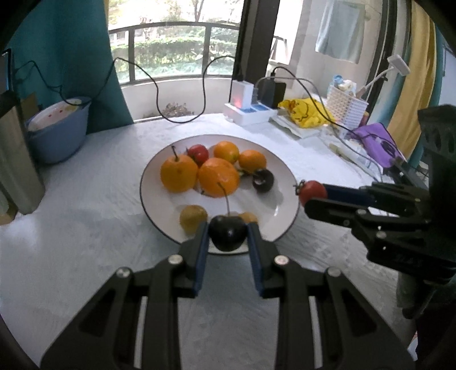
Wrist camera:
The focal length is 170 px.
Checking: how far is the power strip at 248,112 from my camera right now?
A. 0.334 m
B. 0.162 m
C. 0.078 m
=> A
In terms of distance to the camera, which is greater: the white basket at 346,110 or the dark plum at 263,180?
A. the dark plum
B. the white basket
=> B
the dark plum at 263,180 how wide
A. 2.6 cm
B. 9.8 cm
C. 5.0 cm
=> A
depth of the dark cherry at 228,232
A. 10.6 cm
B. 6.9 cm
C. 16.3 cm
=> A
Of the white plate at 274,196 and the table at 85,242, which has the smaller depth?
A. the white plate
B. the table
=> B
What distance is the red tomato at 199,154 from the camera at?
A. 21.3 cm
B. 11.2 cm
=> A
